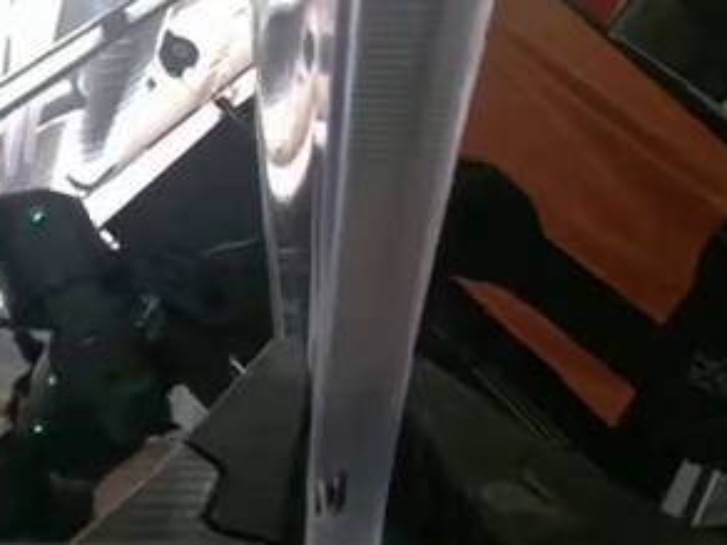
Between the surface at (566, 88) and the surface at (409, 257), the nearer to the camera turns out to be the surface at (409, 257).
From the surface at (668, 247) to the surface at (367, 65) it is 292.5 cm.
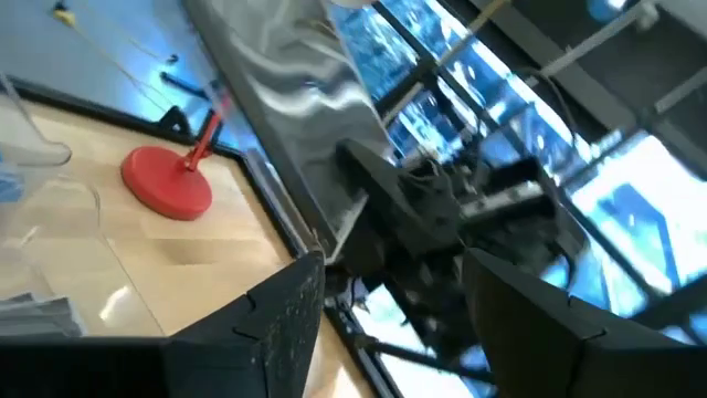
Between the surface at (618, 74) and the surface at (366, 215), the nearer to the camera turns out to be the surface at (366, 215).
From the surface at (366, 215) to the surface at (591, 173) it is 333.6 cm.
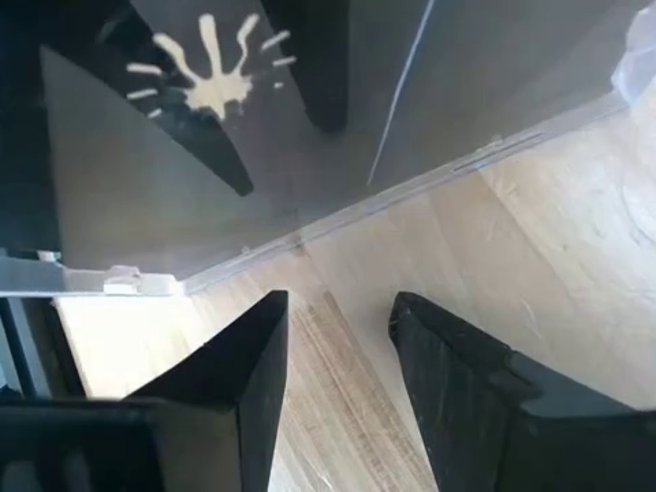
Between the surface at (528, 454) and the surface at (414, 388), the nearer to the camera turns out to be the surface at (528, 454).
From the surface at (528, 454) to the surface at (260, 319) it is 5.2 cm.
